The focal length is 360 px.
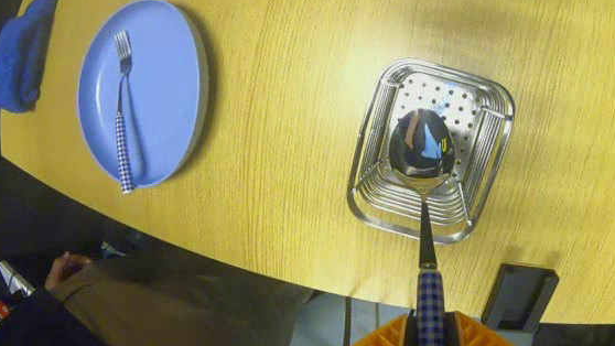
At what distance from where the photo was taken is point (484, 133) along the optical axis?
0.794 ft

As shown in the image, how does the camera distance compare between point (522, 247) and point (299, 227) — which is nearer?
point (522, 247)

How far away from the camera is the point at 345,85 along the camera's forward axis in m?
0.29

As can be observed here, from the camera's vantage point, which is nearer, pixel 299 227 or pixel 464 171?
pixel 464 171

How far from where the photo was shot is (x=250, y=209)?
34.3 cm

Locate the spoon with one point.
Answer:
(423, 147)

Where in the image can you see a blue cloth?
(22, 52)

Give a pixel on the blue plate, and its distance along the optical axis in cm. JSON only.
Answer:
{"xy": [171, 63], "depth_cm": 33.3}

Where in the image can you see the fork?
(122, 107)

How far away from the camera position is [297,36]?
11.50 inches

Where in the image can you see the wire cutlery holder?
[492,95]

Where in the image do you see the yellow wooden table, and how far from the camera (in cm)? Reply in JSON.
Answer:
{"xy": [580, 8], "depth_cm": 19.4}

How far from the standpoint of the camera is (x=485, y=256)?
0.896ft

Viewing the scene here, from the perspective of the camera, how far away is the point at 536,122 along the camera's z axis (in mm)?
231

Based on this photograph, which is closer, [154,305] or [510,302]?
[510,302]

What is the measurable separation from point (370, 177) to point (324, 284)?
0.16 meters

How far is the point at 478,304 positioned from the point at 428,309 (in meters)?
0.21

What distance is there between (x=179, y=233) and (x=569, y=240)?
0.40 meters

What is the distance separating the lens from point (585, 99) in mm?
211

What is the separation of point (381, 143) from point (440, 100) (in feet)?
0.19

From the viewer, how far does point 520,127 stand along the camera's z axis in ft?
0.78

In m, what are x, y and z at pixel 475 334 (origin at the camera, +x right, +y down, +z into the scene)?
(0.057, 0.071, 0.109)

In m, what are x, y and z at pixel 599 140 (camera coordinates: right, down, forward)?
(0.229, -0.031, 0.213)
